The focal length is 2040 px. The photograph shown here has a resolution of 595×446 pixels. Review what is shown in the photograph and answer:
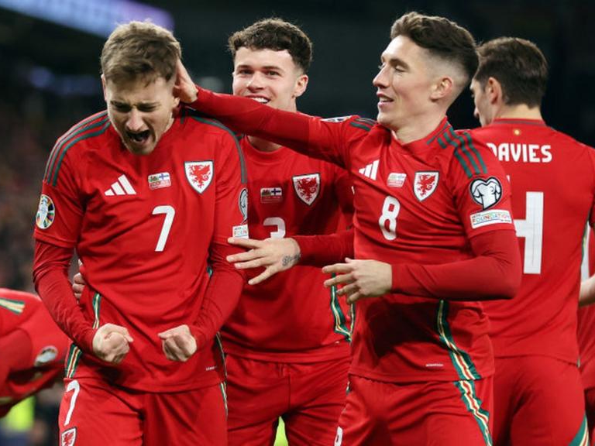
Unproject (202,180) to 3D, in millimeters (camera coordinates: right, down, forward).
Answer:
(-382, -170, 8202)

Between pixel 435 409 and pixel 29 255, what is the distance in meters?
22.5

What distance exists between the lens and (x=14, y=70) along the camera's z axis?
47.2 m

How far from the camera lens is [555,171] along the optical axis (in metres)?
9.45

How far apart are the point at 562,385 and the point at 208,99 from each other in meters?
2.14

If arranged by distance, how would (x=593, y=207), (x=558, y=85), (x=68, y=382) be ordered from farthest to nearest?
(x=558, y=85) → (x=593, y=207) → (x=68, y=382)

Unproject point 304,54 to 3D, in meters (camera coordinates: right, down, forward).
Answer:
(0.04, -0.85, 10.26)

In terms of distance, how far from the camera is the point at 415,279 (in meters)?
7.51

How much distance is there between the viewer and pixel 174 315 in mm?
8030

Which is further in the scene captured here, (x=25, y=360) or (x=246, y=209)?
(x=25, y=360)

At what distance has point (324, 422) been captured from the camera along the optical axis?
973 cm

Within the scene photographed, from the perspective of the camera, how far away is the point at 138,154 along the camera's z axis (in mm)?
8099

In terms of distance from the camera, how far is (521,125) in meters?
9.75

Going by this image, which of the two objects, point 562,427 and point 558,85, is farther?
point 558,85

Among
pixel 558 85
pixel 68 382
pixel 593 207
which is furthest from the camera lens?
pixel 558 85

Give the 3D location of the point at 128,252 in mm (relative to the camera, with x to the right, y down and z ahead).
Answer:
(-664, 114, 8006)

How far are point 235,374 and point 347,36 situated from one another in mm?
37131

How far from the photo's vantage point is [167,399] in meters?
7.95

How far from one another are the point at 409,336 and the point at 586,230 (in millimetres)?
2035

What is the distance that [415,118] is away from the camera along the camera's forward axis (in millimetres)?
8314

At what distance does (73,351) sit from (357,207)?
1.32 meters

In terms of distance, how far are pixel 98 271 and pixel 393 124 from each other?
4.45 feet

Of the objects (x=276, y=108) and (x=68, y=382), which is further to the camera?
(x=276, y=108)
